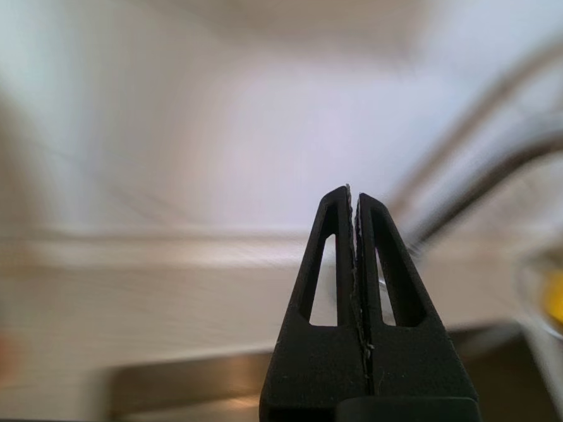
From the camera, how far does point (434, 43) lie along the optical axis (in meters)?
0.26

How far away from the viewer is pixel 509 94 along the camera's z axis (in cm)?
31.3

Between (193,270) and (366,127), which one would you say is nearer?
(366,127)

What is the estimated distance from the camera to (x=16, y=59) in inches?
9.12

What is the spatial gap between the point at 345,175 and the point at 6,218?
0.924 feet

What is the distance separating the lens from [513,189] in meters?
0.44

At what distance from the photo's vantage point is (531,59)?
0.939 ft

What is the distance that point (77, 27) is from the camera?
22.2cm

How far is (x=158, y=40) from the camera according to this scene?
0.23 metres

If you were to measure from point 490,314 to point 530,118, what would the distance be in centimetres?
28.5

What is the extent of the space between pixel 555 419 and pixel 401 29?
1.728ft

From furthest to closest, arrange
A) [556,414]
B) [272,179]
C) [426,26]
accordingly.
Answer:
[556,414], [272,179], [426,26]

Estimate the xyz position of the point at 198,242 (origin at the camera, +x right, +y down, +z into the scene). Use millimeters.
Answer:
(-82, 31, 414)

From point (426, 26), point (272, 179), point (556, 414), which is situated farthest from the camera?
point (556, 414)

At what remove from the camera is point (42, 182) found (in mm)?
314

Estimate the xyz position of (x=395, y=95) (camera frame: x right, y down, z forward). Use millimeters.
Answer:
(83, -85, 296)

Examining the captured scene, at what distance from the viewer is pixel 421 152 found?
0.36 metres

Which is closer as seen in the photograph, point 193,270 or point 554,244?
point 193,270

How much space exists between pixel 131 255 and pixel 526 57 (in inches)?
14.83

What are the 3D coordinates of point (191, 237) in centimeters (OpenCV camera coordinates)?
(-8.6, 2.6, 40.7)

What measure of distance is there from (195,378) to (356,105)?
282 mm

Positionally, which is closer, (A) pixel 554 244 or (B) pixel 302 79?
(B) pixel 302 79

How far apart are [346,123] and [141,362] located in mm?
275
